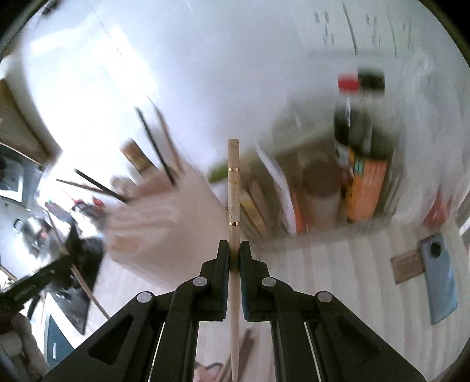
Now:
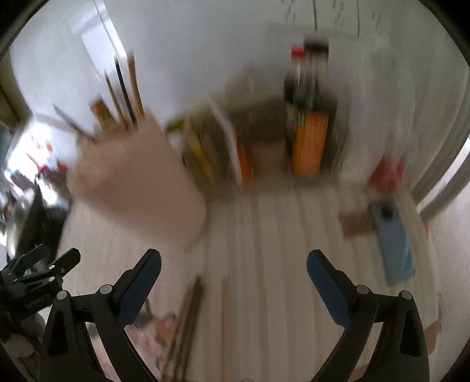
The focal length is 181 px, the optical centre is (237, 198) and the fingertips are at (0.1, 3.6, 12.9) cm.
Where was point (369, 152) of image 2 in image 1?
[422, 191]
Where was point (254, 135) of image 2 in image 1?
[308, 183]
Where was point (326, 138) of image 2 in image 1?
[383, 183]
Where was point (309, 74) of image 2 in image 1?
[365, 114]
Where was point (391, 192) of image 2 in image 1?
[440, 228]
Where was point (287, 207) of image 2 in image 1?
[341, 258]
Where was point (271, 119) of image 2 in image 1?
[324, 162]
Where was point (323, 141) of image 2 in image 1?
[380, 187]
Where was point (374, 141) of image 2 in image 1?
[427, 179]
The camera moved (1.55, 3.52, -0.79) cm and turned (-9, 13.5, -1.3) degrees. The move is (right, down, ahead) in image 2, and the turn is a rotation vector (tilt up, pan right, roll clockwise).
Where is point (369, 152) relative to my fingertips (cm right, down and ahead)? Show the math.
Match in image 1: (422, 191)
Lens distortion: too large to triangulate
Depth ≈ 20.7 cm
Right of the camera ≈ 19.5 cm
Down from the camera ≈ -6.8 cm
From the fingertips = (right, down, depth) − fingertips = (19.5, -6.8, 20.7) − (0.1, 3.6, 12.9) = (19.4, -10.4, 7.8) cm
Between the fingers? no
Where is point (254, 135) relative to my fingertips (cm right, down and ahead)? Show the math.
Match in image 1: (308, 183)
Lens distortion: too large to triangulate
Depth ≈ 25.6 cm
Right of the camera ≈ 2.6 cm
Down from the camera ≈ -9.4 cm
From the fingertips = (right, down, depth) − fingertips = (2.6, -9.4, 25.6) − (0.1, 3.6, 12.9) = (2.5, -13.0, 12.7) cm
Between the fingers? no
